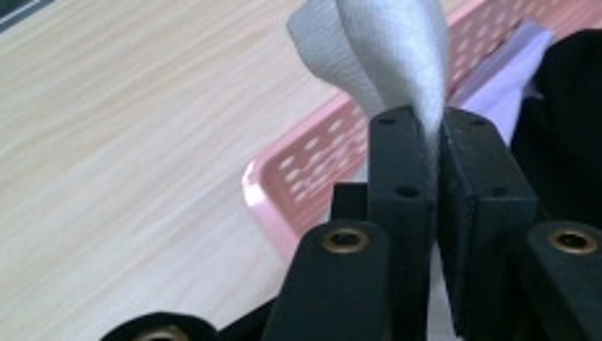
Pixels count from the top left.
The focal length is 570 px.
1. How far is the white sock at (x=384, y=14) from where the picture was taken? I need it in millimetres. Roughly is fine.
111 mm.
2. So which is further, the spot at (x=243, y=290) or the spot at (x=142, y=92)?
The spot at (x=142, y=92).
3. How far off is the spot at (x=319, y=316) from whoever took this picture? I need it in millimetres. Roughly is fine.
63 mm.
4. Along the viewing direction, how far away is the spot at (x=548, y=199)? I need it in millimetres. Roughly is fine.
308 mm.
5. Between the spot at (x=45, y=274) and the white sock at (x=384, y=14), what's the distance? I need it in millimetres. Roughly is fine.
302 mm.
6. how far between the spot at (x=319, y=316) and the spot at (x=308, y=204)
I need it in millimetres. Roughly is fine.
268 mm.
